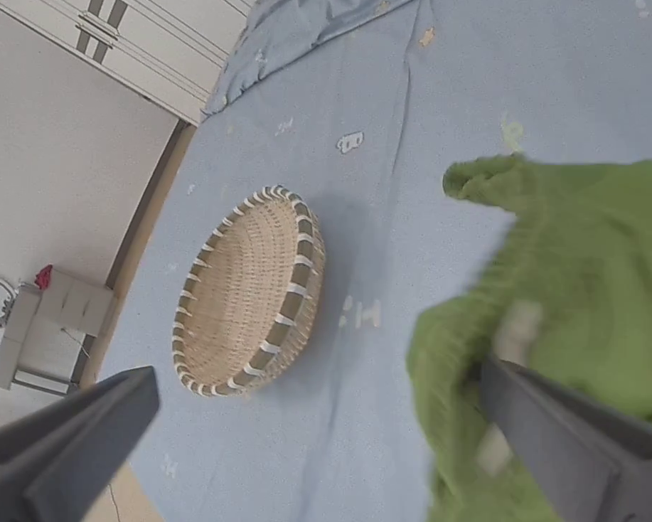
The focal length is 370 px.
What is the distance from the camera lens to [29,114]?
2.291m

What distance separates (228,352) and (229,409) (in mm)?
76

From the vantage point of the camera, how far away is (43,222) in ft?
8.249

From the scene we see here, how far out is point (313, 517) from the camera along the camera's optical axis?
1.084 feet

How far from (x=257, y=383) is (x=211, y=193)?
571 mm

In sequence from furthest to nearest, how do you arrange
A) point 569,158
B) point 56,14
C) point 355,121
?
point 56,14
point 355,121
point 569,158

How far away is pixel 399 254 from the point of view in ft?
1.222

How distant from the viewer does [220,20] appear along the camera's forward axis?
1.306 metres

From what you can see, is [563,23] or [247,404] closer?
[563,23]

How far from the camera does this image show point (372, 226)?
1.353ft

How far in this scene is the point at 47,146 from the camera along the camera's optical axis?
7.986 feet

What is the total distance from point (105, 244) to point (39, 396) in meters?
1.463

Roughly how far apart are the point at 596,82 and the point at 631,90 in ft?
0.114

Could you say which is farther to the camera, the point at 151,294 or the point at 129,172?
the point at 129,172

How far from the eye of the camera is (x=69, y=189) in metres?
2.606

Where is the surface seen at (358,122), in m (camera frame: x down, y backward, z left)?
(-0.195, -0.499, -0.048)

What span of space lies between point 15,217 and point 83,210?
56.6 centimetres

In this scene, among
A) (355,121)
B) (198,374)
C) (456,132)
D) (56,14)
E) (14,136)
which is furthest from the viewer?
(14,136)

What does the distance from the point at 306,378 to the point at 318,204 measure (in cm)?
22.8

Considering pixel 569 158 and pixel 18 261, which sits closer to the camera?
pixel 569 158

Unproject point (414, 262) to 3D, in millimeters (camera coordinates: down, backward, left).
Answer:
(2, -356, -86)

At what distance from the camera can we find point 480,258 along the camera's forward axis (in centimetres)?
30.7

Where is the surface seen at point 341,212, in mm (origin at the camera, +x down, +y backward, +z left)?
(-59, -459, -20)
